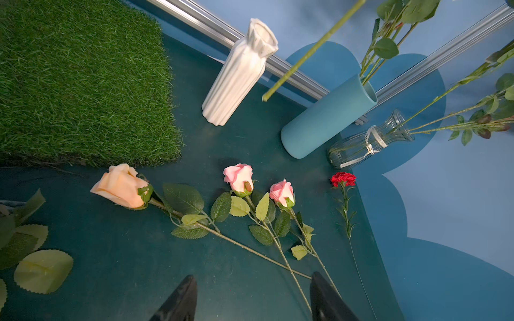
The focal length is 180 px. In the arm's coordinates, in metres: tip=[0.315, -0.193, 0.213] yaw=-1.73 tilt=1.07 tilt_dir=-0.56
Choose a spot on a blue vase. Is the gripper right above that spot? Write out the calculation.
Blue vase: pixel (328, 117)
Where the gripper would land: (167, 273)
Gap right in the image ≈ 0.239 m
Gap up in the image ≈ 0.276 m
Image right, in the arm's axes = (cos(yaw), sin(yaw)) = (cos(-1.73), sin(-1.73)) = (-0.159, -0.987)
Image up, in the arm's axes = (-sin(yaw), cos(yaw)) = (0.987, -0.159)
Move = gap right × image right + gap up × image up = 0.239 × (-0.159, -0.987) + 0.276 × (0.987, -0.159) = (0.234, -0.280) m
Goal = tip + move = (0.315, -0.193) + (0.234, -0.280) = (0.549, -0.473) m
Length of the move = √(0.234² + (-0.280)²) = 0.365 m
Lined up (within 0.02 m)? 0.365 ≥ 0.02, so no
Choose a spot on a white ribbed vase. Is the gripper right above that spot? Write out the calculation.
White ribbed vase: pixel (239, 71)
Where the gripper would land: (167, 273)
Gap right in the image ≈ 0.024 m
Gap up in the image ≈ 0.251 m
Image right, in the arm's axes = (cos(yaw), sin(yaw)) = (cos(-1.73), sin(-1.73)) = (-0.159, -0.987)
Image up, in the arm's axes = (-sin(yaw), cos(yaw)) = (0.987, -0.159)
Move = gap right × image right + gap up × image up = 0.024 × (-0.159, -0.987) + 0.251 × (0.987, -0.159) = (0.244, -0.064) m
Goal = tip + move = (0.315, -0.193) + (0.244, -0.064) = (0.559, -0.257) m
Length of the move = √(0.244² + (-0.064)²) = 0.252 m
Lined up (within 0.02 m)? 0.252 ≥ 0.02, so no
